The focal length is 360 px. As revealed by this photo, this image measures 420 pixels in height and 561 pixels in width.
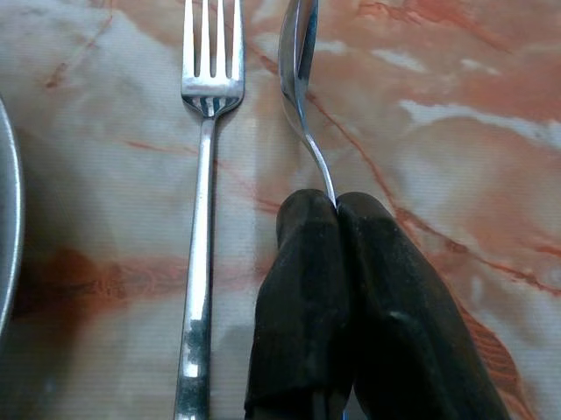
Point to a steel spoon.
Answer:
[301,61]

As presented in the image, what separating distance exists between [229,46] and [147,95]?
0.039 metres

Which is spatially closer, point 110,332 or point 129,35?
point 110,332

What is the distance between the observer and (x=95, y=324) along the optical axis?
0.095 metres

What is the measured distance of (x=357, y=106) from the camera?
0.138 metres

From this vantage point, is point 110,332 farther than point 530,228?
No

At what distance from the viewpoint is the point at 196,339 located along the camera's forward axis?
0.093 m

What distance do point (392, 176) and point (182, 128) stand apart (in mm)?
77

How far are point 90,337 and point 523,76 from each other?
0.639 feet

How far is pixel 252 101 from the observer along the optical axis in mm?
133

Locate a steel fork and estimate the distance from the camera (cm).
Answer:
[202,219], 10.7 cm

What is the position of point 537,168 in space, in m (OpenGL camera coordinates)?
(0.098, 0.016, -0.133)

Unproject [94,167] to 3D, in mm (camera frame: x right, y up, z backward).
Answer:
(-61, 14, -115)

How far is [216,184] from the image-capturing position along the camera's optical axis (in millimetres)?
116

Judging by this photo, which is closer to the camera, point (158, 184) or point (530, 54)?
point (158, 184)

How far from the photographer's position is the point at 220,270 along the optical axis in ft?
0.340

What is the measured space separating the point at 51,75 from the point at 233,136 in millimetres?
74

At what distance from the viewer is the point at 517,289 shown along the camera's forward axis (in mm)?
111

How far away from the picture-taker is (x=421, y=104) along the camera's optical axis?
5.53 inches
